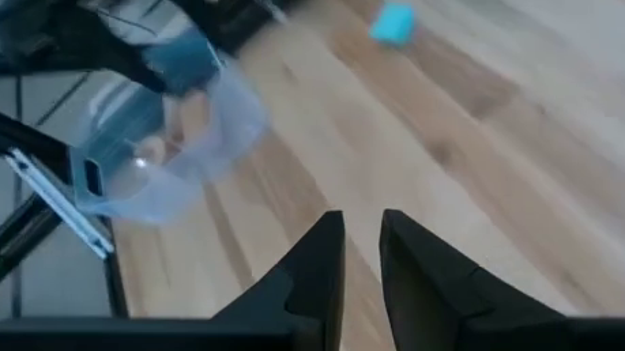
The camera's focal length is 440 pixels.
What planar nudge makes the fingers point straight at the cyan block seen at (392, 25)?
right 2.0 in, then up 1.1 in
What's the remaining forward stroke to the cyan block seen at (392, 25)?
around 12.2 in
